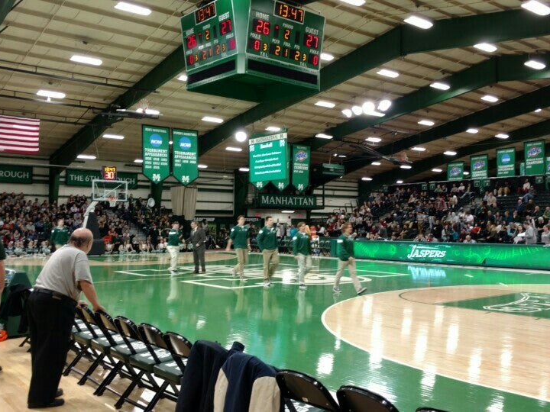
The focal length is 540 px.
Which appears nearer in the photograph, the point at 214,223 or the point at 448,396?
the point at 448,396

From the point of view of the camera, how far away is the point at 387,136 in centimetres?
3231

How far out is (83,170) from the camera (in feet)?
111

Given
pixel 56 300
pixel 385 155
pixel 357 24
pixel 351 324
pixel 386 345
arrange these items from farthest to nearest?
pixel 385 155 > pixel 357 24 > pixel 351 324 > pixel 386 345 > pixel 56 300

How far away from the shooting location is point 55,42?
1775 cm

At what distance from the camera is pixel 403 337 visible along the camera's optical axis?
776 centimetres

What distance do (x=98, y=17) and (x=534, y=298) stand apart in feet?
46.3

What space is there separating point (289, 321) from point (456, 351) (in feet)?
10.2

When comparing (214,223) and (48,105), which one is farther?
(214,223)

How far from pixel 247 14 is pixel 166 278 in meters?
9.30

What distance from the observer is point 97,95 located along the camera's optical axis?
23018 mm

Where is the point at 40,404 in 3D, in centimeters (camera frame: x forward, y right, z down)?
(473, -200, 170)

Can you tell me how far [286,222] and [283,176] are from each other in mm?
21083

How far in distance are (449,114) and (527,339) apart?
74.4 feet

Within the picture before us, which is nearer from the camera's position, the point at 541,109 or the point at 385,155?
the point at 541,109

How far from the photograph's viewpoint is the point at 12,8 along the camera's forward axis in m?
15.1

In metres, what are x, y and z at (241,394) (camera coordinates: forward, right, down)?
(3.12, -0.19, 1.08)

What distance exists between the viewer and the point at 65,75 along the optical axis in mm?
20536

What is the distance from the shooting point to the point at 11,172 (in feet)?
104

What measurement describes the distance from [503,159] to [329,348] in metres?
23.8

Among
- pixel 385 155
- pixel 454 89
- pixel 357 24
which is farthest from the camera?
pixel 385 155

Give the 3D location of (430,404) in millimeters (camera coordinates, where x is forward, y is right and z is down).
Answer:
(4828, 1412, 1808)

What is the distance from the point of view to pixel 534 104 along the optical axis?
25147 mm
